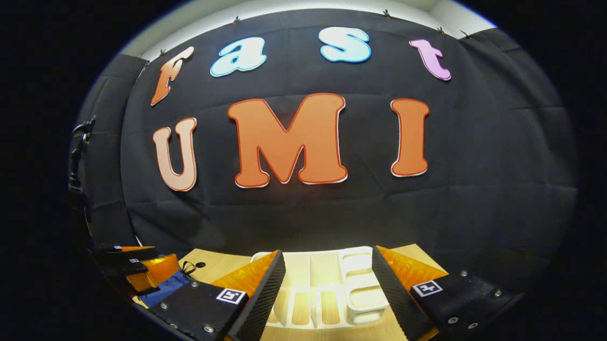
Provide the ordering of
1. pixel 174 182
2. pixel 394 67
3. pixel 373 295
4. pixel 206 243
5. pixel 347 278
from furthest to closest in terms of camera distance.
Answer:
pixel 206 243 → pixel 174 182 → pixel 394 67 → pixel 347 278 → pixel 373 295

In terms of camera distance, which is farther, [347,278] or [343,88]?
[343,88]

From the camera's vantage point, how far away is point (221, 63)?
21.30 inches

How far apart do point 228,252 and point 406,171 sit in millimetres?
868

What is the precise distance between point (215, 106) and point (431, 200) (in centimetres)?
92.8

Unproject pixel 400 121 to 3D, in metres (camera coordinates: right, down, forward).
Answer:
(0.329, -0.195, 0.501)

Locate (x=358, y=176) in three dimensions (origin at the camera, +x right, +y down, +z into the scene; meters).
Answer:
(0.177, 0.022, 0.535)

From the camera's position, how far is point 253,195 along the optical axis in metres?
0.567

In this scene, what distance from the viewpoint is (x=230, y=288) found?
76 mm

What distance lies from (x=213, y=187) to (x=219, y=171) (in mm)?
77

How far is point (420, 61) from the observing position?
47.0 cm

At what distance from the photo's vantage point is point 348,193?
548mm

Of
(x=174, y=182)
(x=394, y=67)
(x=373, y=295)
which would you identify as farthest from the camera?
(x=174, y=182)

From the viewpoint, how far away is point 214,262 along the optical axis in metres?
0.626

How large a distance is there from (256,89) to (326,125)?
0.289m

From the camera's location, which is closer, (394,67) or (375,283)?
(375,283)

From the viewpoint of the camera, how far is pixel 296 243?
24.19 inches

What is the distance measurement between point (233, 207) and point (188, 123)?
1.345 ft

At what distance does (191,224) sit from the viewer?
25.69 inches

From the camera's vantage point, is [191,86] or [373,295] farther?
[191,86]

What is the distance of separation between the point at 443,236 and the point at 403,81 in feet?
2.666

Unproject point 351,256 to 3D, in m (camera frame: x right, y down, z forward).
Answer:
(0.129, 0.274, 0.412)

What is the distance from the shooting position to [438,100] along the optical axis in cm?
48.3
